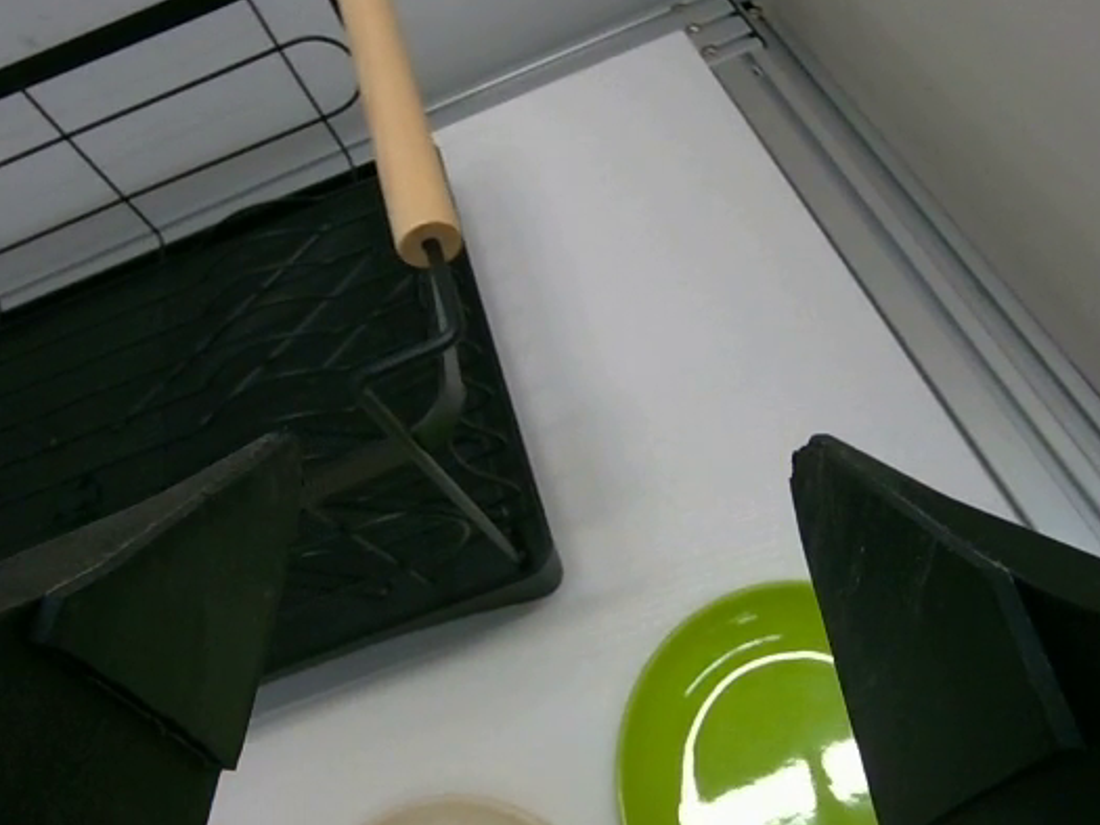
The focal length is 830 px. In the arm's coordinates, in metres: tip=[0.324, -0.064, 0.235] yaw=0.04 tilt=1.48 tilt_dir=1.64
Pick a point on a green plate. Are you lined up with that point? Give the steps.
Green plate: pixel (734, 733)
Where the gripper would land if lowered vertically: (709, 712)
Gap right in the image ≈ 0.009 m
Gap up in the image ≈ -0.008 m
Image right, in the arm's axes = (cos(yaw), sin(yaw)) = (cos(0.04), sin(0.04)) = (0.999, 0.040)
Image up, in the arm's axes = (-sin(yaw), cos(yaw)) = (-0.040, 0.999)
Move = gap right × image right + gap up × image up = 0.009 × (0.999, 0.040) + (-0.008) × (-0.040, 0.999) = (0.009, -0.008) m
New position = tip + move = (0.324, -0.064) + (0.009, -0.008) = (0.333, -0.072) m
Distance to move = √(0.009² + (-0.008)²) = 0.012 m
Lined up (within 0.02 m)? 0.012 < 0.02, so yes
